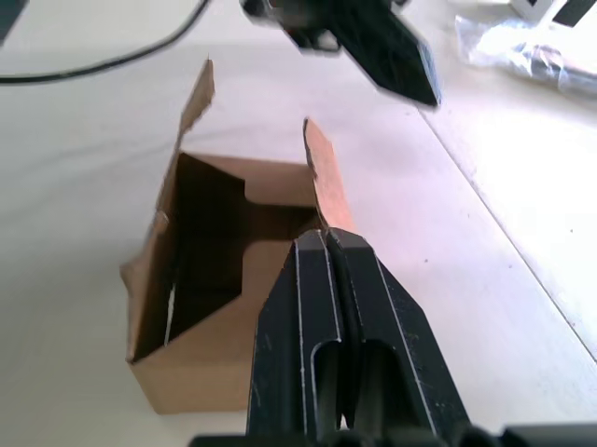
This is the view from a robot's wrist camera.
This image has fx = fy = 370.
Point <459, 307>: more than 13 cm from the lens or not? Yes
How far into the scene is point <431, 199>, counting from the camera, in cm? 26.6
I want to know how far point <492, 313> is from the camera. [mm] 217
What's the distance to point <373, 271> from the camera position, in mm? 70
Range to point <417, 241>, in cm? 24.1
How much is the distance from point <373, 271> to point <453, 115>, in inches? 12.6
